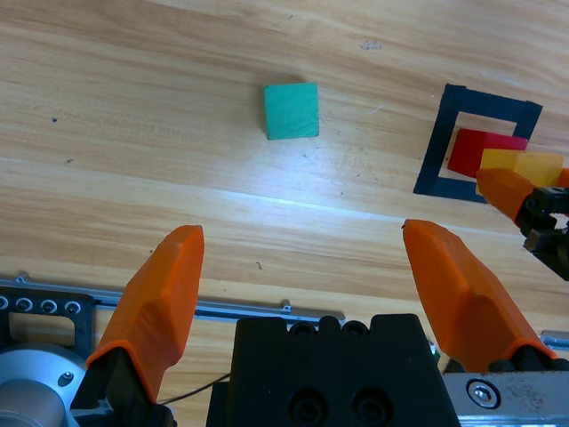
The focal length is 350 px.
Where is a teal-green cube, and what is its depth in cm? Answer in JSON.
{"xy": [292, 110], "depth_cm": 26.5}
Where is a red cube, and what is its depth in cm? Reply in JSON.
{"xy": [480, 148], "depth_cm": 29.8}
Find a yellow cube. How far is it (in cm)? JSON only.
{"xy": [526, 165], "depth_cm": 26.1}
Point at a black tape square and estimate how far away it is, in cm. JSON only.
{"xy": [440, 143], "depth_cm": 32.9}
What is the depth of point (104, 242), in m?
0.324
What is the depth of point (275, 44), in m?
0.285
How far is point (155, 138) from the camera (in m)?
0.299
